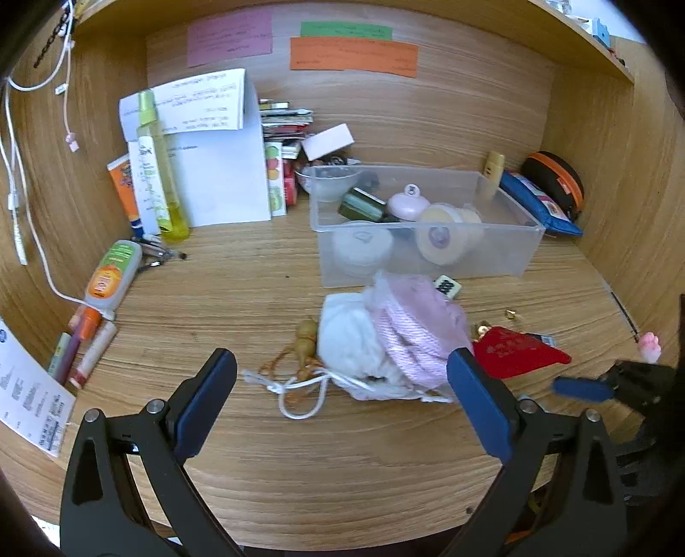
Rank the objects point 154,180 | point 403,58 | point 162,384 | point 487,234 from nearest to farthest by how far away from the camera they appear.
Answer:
1. point 162,384
2. point 487,234
3. point 154,180
4. point 403,58

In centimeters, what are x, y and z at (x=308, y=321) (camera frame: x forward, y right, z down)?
(21.1, -2.8, 3.6)

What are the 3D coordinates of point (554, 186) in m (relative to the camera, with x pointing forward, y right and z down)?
(0.338, 0.379, -0.163)

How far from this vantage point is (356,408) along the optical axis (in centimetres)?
17.3

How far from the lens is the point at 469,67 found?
0.32 m

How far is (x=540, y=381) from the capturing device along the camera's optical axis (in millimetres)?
179

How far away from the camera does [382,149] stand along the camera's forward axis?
16.92 inches

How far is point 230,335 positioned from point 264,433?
0.10 meters

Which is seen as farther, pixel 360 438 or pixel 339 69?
pixel 339 69

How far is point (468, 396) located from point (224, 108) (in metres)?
0.31

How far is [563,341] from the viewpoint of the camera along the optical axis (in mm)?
209

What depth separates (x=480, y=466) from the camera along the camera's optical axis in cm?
13.2

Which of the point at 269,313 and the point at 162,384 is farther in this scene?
the point at 269,313

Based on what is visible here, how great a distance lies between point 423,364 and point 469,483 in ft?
0.34

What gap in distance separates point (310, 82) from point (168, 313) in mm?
392

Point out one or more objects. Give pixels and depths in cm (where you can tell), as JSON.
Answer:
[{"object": "desk", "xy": [257, 471], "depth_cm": 13.3}, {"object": "clear plastic bin", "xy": [428, 253]}, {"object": "small wooden gourd charm", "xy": [306, 339], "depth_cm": 19.9}, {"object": "red pouch", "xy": [520, 356], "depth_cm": 14.2}]

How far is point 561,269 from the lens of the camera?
0.31m

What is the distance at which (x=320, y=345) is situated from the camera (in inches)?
7.27
